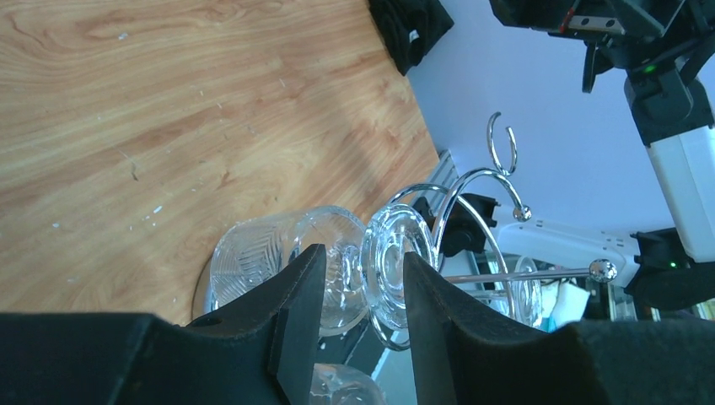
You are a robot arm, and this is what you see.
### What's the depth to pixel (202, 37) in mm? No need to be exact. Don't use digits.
Three hundred seventy-five millimetres.

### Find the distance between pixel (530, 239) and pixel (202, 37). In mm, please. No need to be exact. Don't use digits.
Four hundred eighty-three millimetres.

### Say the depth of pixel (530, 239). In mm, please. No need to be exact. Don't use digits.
Five hundred sixteen millimetres.

